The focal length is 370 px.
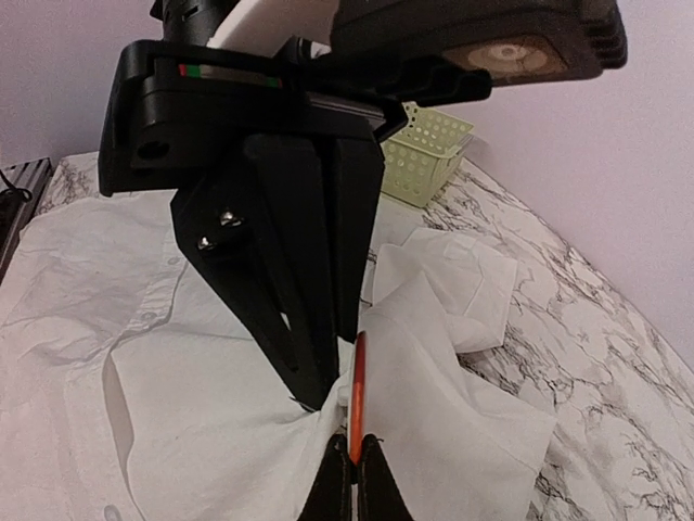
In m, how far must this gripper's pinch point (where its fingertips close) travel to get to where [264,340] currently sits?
0.045

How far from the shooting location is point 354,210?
0.103 metres

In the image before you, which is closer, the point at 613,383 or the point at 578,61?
the point at 578,61

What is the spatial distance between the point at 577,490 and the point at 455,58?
0.312 meters

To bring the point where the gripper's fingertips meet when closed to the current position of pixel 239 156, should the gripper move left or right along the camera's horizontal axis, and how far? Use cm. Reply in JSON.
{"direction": "left", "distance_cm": 2.7}

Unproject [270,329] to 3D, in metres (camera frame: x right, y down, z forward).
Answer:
(-0.025, 0.023, 0.116)

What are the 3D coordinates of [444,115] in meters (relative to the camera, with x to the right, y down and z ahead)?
(0.161, -0.242, 0.581)

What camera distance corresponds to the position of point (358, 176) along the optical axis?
0.104 meters

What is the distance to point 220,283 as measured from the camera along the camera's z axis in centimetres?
11.9

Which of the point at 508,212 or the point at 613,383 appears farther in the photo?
the point at 508,212

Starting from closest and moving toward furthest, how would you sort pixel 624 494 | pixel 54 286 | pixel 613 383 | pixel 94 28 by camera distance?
pixel 624 494 → pixel 54 286 → pixel 613 383 → pixel 94 28

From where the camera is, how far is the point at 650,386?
0.298 m

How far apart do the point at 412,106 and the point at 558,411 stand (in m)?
0.523

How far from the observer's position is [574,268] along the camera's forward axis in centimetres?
44.2

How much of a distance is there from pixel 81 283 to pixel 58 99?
39.3 centimetres

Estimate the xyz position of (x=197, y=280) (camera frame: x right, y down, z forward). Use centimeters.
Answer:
(-13.6, 2.0, 31.6)

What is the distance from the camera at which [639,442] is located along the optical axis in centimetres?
24.6

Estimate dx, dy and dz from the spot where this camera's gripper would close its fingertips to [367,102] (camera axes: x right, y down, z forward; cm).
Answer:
(0.5, -10.7, 2.8)

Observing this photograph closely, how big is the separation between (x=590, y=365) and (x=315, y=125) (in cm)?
37.0

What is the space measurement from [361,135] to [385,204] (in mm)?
374

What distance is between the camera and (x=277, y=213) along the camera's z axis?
0.284 ft

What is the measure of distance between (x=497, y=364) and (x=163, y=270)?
1.044 feet

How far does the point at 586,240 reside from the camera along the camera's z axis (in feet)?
1.534

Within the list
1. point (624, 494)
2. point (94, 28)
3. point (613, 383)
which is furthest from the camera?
point (94, 28)

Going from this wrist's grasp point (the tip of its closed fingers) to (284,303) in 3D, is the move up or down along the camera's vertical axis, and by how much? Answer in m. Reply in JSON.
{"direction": "up", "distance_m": 0.041}

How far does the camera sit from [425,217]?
469mm

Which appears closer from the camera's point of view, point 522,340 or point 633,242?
point 522,340
